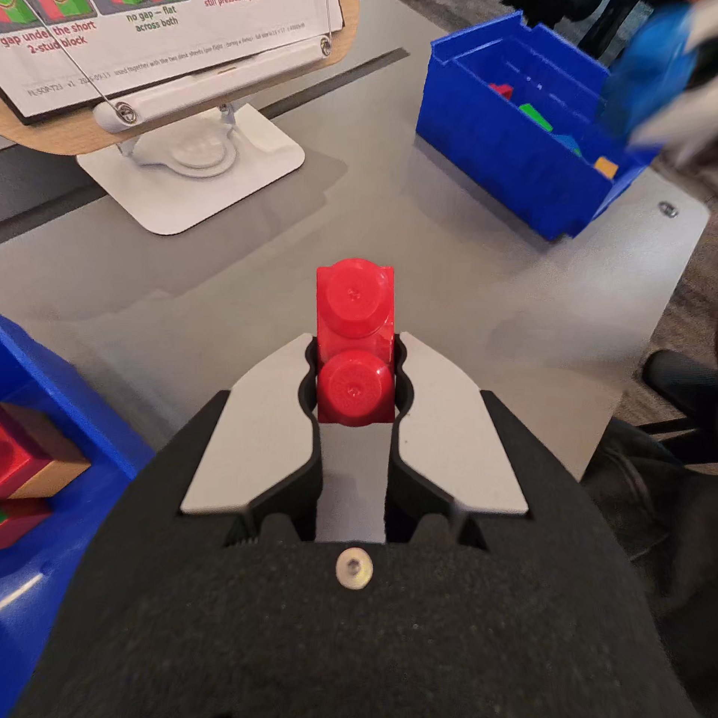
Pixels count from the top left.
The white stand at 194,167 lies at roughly 35.8 centimeters from the camera.
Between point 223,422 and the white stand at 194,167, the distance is 40.2 centimeters.
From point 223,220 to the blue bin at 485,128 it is 34.7 centimeters.
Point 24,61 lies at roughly 17.8 centimeters from the camera.
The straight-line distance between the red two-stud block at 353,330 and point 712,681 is 42.8 centimeters.
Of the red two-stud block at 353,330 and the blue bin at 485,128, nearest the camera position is the red two-stud block.
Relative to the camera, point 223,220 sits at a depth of 34.9 centimeters.
